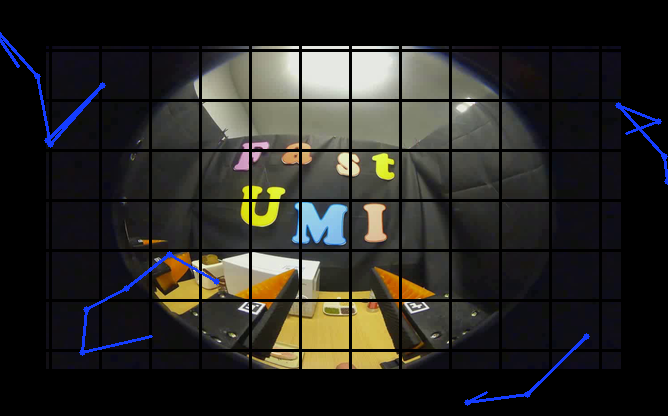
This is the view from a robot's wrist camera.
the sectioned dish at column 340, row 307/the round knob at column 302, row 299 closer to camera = round knob
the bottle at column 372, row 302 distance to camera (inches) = 18.2
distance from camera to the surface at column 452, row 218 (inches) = 25.2
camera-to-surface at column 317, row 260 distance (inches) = 33.9
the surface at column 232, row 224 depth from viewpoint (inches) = 33.3
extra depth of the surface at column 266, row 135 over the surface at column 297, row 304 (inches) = 26.9
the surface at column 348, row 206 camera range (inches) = 37.5
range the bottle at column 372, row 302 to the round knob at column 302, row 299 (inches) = 11.2
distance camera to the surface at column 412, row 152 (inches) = 41.6
